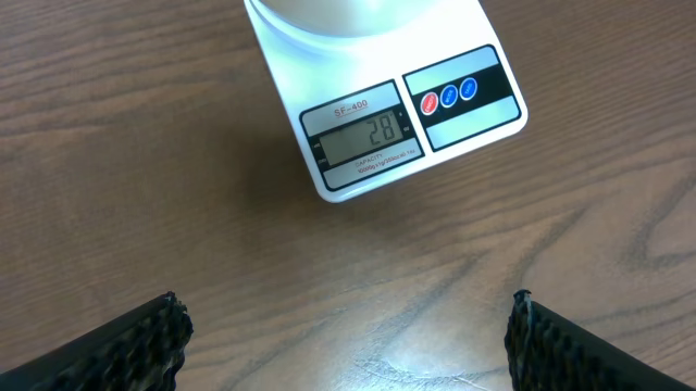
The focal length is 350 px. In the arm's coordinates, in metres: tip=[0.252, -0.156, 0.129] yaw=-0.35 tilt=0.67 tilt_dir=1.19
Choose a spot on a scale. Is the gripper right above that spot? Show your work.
Scale: pixel (468, 92)
Spot straight below the gripper: (341, 292)
Gap right in the image ≈ 0.083 m
Gap up in the image ≈ 0.130 m
Image right, in the arm's axes = (cos(yaw), sin(yaw)) = (cos(-0.35), sin(-0.35)) = (0.939, -0.343)
Image up, in the arm's axes = (-sin(yaw), cos(yaw)) = (0.343, 0.939)
Move = gap right × image right + gap up × image up = 0.083 × (0.939, -0.343) + 0.130 × (0.343, 0.939) = (0.123, 0.094) m
Goal = tip + move = (0.252, -0.156) + (0.123, 0.094) = (0.375, -0.062) m
Distance to move = √(0.123² + 0.094²) = 0.155 m
Lined up (within 0.02 m)? 0.155 ≥ 0.02, so no
